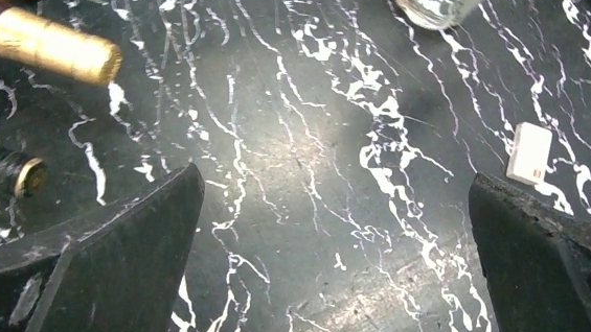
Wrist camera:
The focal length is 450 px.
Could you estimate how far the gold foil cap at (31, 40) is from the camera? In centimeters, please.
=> Close to 26.1 centimeters.
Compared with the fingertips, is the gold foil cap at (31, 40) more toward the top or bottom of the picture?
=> The gold foil cap at (31, 40) is closer to the top edge than the fingertips.
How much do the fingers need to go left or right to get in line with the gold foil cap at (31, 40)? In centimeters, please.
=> Maybe 17.7 centimeters left.
